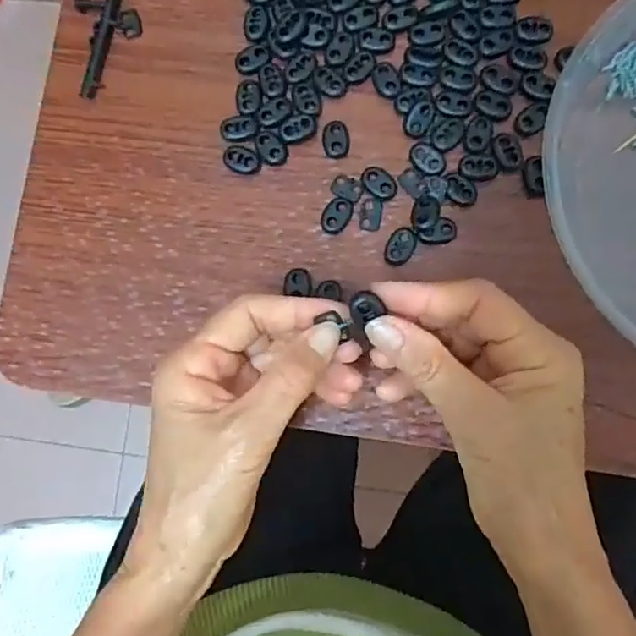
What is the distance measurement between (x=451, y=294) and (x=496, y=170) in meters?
0.121

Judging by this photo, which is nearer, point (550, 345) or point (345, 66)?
point (550, 345)

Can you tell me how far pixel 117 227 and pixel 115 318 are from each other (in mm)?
55

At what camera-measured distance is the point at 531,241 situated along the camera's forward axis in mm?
324

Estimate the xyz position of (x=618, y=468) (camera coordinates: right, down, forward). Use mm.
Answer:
(161, 81, 313)

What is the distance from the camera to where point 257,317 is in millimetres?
255

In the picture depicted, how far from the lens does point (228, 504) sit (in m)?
0.235

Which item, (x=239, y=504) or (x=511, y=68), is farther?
(x=511, y=68)

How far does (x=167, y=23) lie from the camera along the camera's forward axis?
1.191 feet

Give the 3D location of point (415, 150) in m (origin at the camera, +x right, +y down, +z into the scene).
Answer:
(0.055, -0.094, 0.330)

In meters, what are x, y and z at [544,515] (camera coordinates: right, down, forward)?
(0.088, 0.077, 0.226)

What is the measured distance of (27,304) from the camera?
0.346 meters

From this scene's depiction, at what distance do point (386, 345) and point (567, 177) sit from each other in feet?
0.533

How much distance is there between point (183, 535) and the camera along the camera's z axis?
0.759 feet

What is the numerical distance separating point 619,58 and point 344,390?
248mm

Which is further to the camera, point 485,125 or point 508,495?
point 485,125

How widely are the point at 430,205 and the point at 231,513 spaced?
0.193m

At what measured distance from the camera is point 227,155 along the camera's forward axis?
34.0 centimetres

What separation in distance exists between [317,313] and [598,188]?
0.612 ft

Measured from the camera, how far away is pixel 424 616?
0.358 metres

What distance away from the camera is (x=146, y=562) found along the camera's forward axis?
236 millimetres
